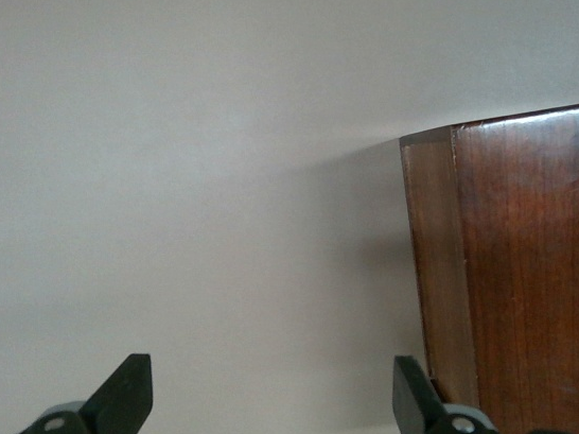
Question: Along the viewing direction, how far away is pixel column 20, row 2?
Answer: about 550 mm

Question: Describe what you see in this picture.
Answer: A glossy reddish-brown wooden object stands in front of a plain pale wall, with two dark gripper fingers showing at the bottom edge.

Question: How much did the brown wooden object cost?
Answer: Can't tell from the photo.

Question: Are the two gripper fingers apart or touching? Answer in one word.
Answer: Apart

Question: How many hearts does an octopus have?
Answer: Three hearts.

